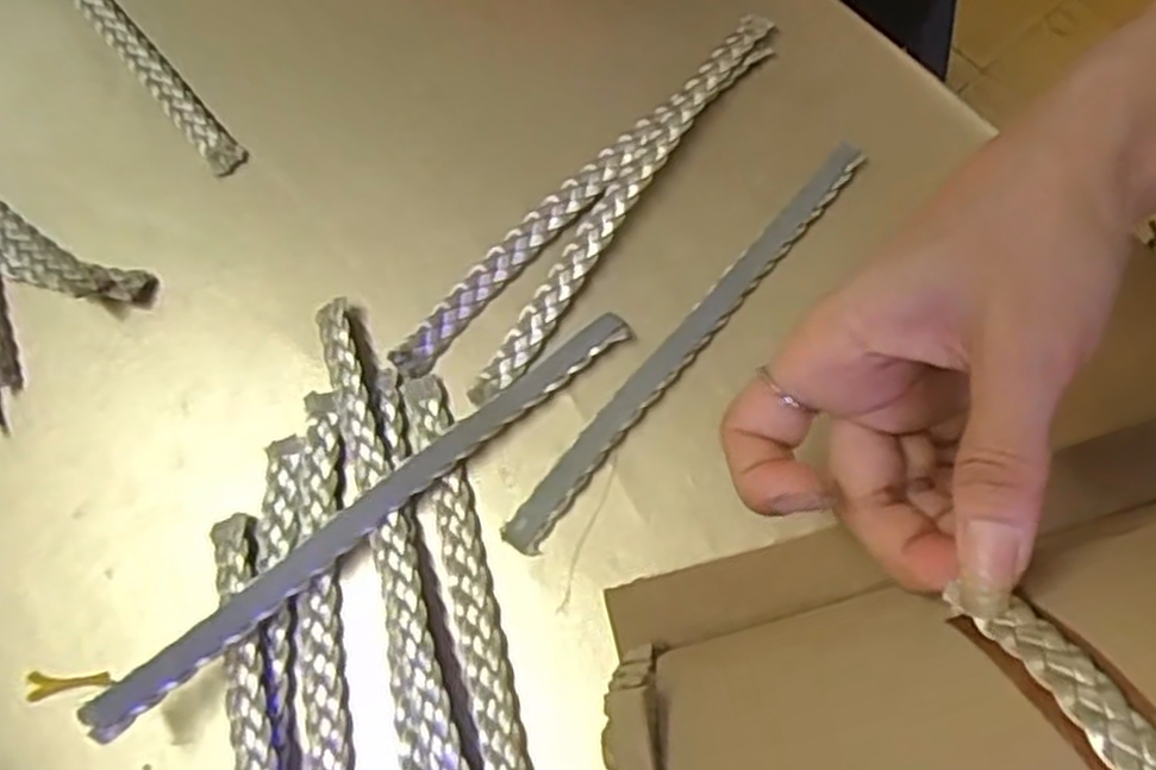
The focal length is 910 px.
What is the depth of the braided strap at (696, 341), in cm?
32.4
